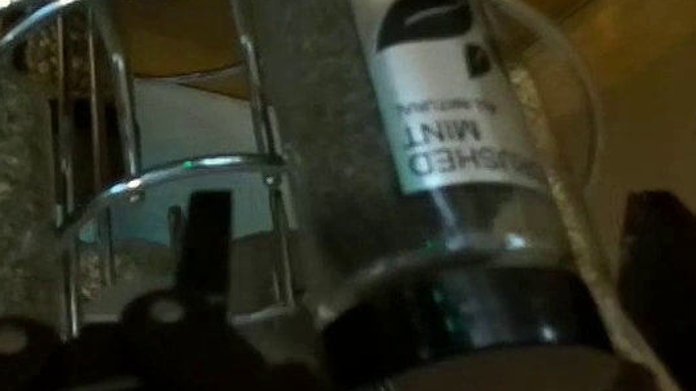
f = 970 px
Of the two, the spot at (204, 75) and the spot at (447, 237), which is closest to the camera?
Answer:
Between the spot at (447, 237) and the spot at (204, 75), the nearer to the camera turns out to be the spot at (447, 237).
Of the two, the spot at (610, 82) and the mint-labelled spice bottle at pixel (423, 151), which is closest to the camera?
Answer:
Between the mint-labelled spice bottle at pixel (423, 151) and the spot at (610, 82), the nearer to the camera turns out to be the mint-labelled spice bottle at pixel (423, 151).
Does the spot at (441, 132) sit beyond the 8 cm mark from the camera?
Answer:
yes
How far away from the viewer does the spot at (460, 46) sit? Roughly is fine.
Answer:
Measured from the camera, the spot at (460, 46) is 16 cm away.
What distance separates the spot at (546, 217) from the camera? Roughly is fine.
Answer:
The scene depth at the spot at (546, 217) is 15 cm.
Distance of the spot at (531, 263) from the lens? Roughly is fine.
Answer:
The spot at (531, 263) sits 14 cm from the camera.
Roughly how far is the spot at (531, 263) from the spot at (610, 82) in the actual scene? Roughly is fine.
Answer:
The spot at (610, 82) lies at a distance from the spot at (531, 263) of about 30 cm.
